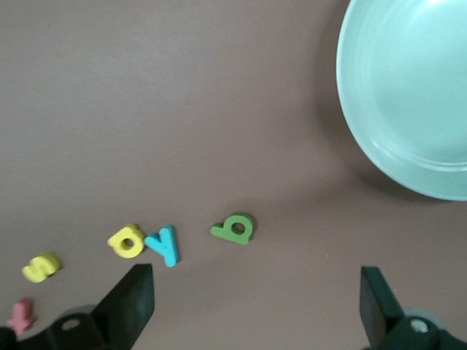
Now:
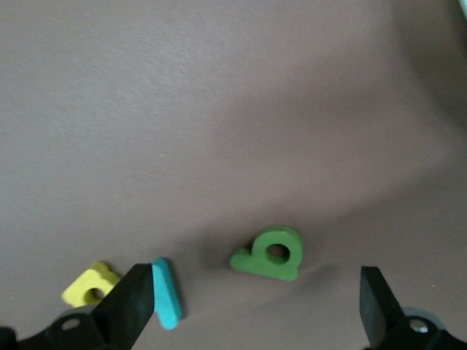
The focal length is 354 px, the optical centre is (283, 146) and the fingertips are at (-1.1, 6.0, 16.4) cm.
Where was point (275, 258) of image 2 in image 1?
[236, 231]
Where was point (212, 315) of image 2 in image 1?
[196, 261]
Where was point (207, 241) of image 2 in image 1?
[197, 216]
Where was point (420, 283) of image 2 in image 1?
[319, 253]
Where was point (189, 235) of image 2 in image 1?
[186, 211]
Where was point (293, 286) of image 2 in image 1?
[245, 248]
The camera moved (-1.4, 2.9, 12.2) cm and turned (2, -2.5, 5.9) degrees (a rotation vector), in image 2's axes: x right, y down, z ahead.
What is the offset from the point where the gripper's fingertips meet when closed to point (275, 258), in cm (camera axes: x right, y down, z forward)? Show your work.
Match in image 1: (236, 231)
Lens distortion: small
With the camera's turn undone = (236, 231) rotated by (-2, 2.5, -5.9) degrees = (261, 247)
Shift in x = 261 - 275 = -14 px
Pixels from centre = 261 - 283 = -22 px
Depth = (focal length × move right - pixels from centre × move ahead) / shift = (354 × (-1.4) - (-22) × 12.2) / (-14) = (-495.6 - (-268.4)) / (-14) = -227.2 / (-14) = 16.2 cm
Right of the camera = (x - centre x) × depth / focal length = (275 - 283) × 16.2 / 354 = -0.4 cm
Down from the camera = (y - centre y) × depth / focal length = (258 - 146) × 16.2 / 354 = 5.1 cm
From the fingertips = (right, down, depth) - fingertips = (-0.4, 5.1, 16.2) - (-1.1, 6.0, 16.4) = (0.7, -0.9, -0.2) cm
If I closed now, would that point be between the fingertips? yes
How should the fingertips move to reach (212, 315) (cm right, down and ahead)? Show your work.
Match in image 1: (196, 261)
Lens distortion: small
With the camera's turn undone = (196, 261) rotated by (-2, 2.5, -5.9) degrees = (224, 281)
Shift in y = 281 - 315 = -34 px
Pixels from centre = 281 - 146 = 135 px
Depth = (focal length × move down - pixels from centre × move ahead) / shift = (354 × 2.9 - 135 × 12.2) / (-34) = (1026.6 - 1647) / (-34) = -620.4 / (-34) = 18.2 cm
Right of the camera = (x - centre x) × depth / focal length = (212 - 283) × 18.2 / 354 = -3.7 cm
Down from the camera = (y - centre y) × depth / focal length = (315 - 146) × 18.2 / 354 = 8.7 cm
From the fingertips = (right, down, depth) - fingertips = (-3.7, 8.7, 18.2) - (-1.1, 6.0, 16.4) = (-2.6, 2.7, 1.8) cm
If I closed now, would that point be between the fingertips? no
